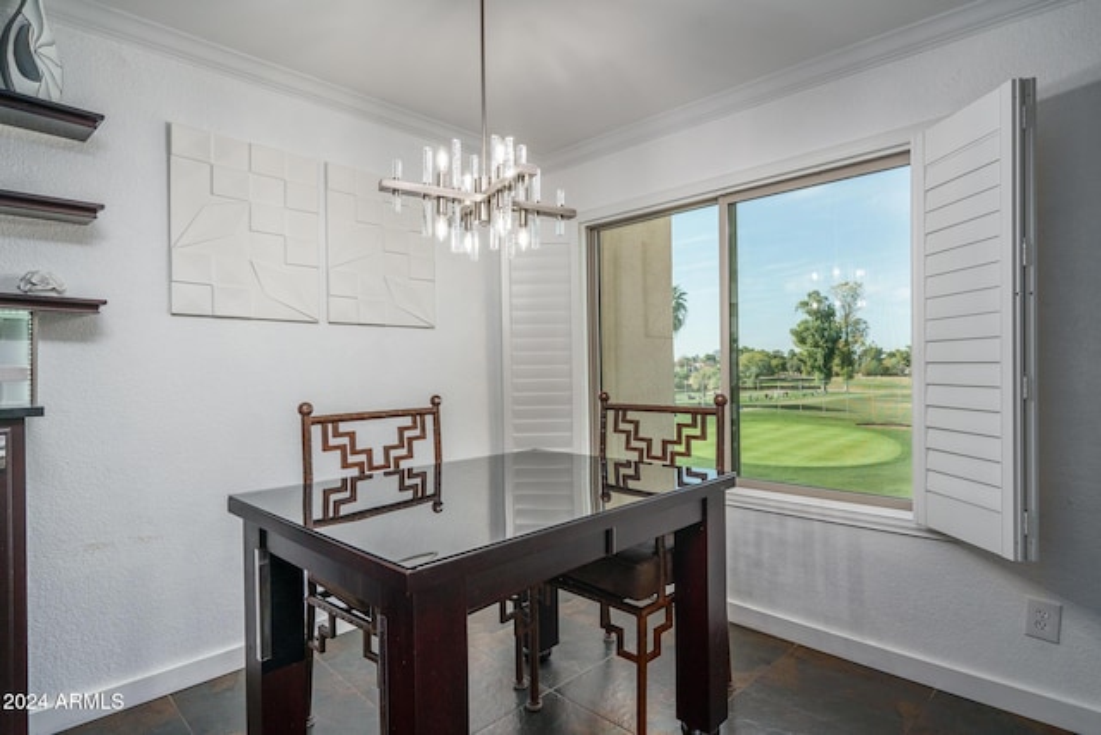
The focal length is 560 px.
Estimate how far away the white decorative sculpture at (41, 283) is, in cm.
177.5
